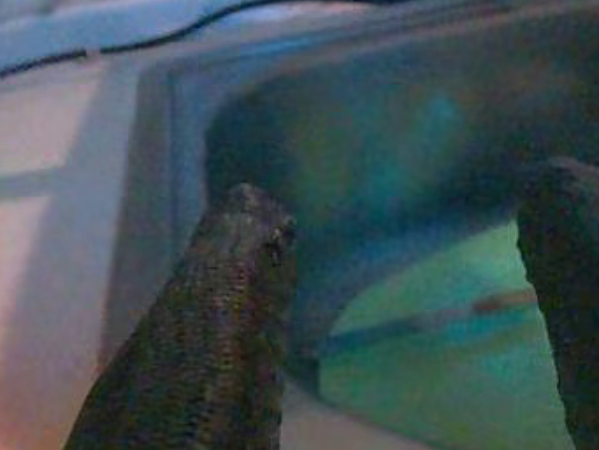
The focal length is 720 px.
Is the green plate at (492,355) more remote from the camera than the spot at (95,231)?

yes

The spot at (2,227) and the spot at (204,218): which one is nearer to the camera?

spot at (204,218)

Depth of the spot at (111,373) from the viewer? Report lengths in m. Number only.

0.072

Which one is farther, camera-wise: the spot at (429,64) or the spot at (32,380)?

spot at (429,64)

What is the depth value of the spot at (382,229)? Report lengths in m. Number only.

0.477

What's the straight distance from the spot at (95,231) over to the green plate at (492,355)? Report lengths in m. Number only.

0.221

